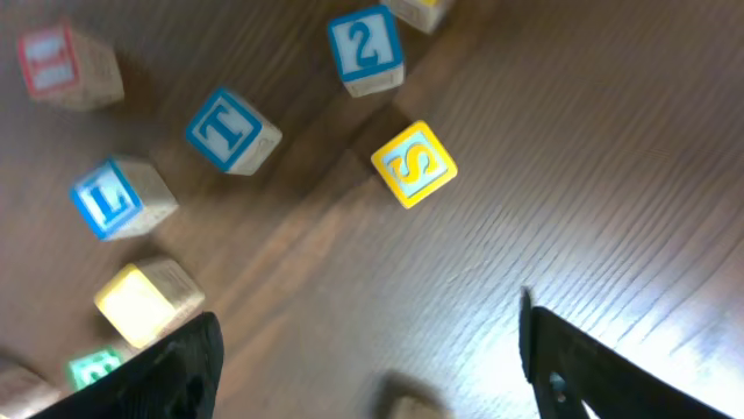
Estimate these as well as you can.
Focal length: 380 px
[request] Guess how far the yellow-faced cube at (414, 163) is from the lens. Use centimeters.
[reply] Looks like 17.3 centimeters.
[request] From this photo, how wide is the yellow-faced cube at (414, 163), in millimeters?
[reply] It measures about 30 millimeters.
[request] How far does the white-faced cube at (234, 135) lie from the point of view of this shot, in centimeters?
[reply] The white-faced cube at (234, 135) sits about 18.0 centimeters away.
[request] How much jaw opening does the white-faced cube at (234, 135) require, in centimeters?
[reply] Around 3.9 centimeters, I'd say.
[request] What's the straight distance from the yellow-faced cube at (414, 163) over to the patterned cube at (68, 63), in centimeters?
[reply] Straight line: 17.8 centimeters.
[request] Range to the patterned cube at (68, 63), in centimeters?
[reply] It's 18.5 centimeters away.
